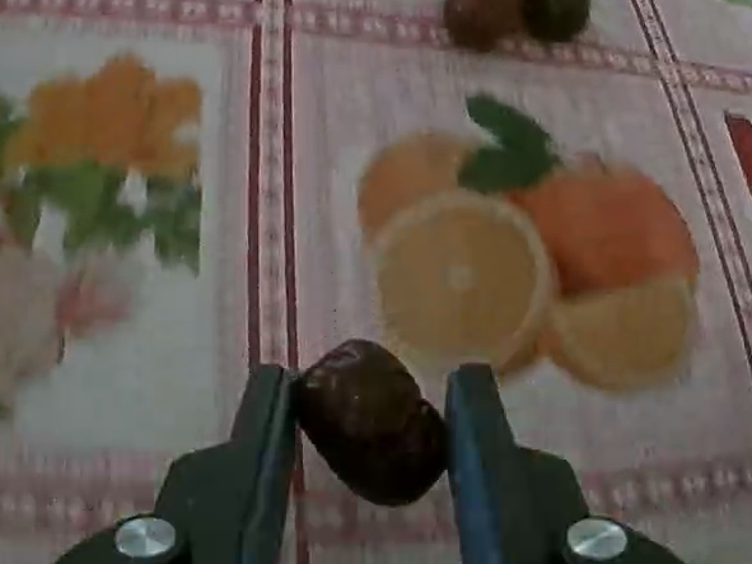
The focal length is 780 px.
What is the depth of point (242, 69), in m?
0.186
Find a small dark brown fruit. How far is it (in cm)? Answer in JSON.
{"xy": [360, 402], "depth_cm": 11.2}
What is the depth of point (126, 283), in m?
0.151
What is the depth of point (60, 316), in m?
0.144
